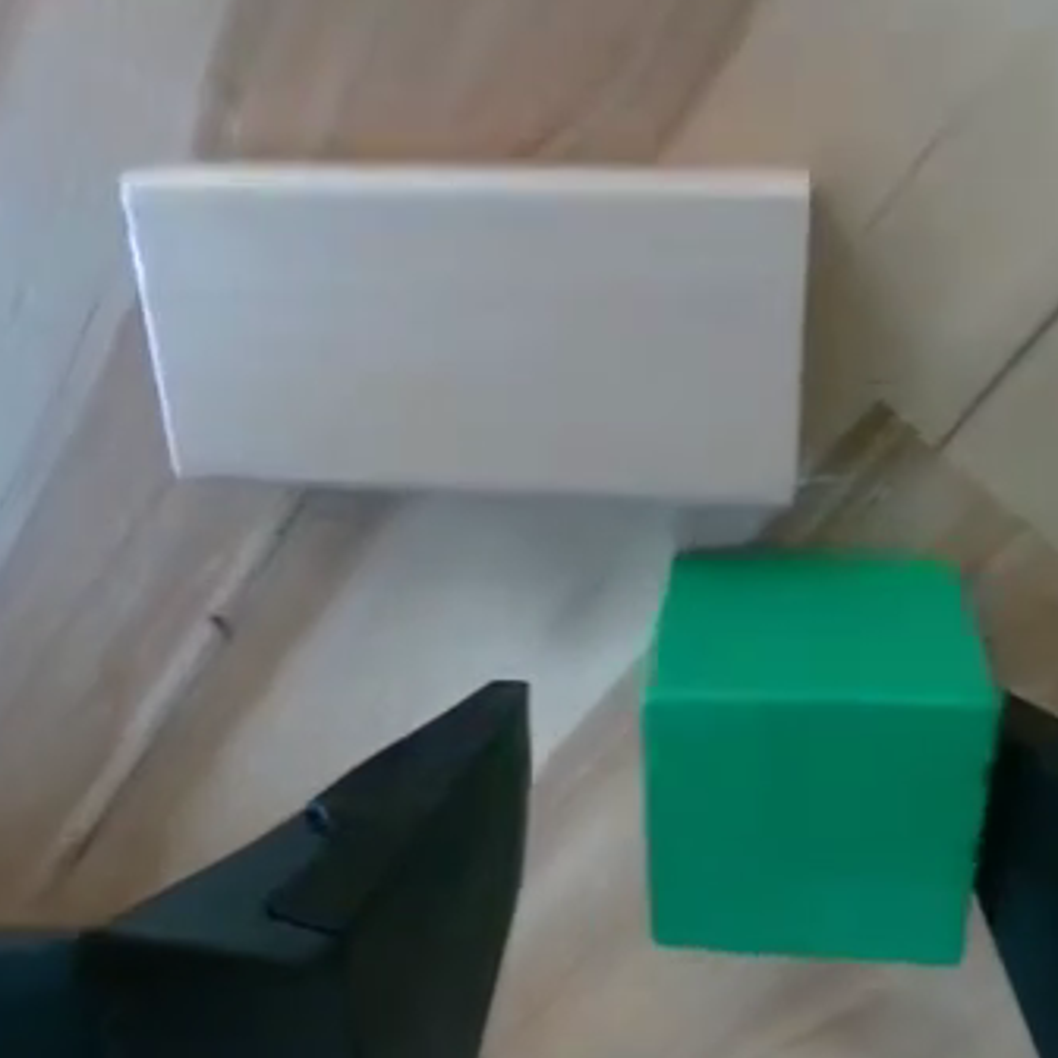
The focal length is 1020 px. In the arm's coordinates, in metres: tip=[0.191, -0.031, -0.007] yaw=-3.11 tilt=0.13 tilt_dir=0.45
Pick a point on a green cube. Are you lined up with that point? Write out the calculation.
Green cube: pixel (823, 700)
Spot straight below the gripper: (757, 735)
Error right in the image ≈ 0.006 m
Error up in the image ≈ 0.016 m
Image right, in the arm's axes = (cos(yaw), sin(yaw)) = (cos(-3.11), sin(-3.11)) = (-1.000, -0.032)
Image up, in the arm's axes = (-sin(yaw), cos(yaw)) = (0.032, -1.000)
Move = error right · image right + error up · image up = 0.006 · (-1.000, -0.032) + 0.016 · (0.032, -1.000) = (-0.005, -0.016) m
Target = tip + move = (0.191, -0.031) + (-0.005, -0.016) = (0.186, -0.047) m
Length of the move = √((-0.005)² + (-0.016)²) = 0.017 m
Lined up (within 0.02 m)? 0.017 < 0.02, so yes
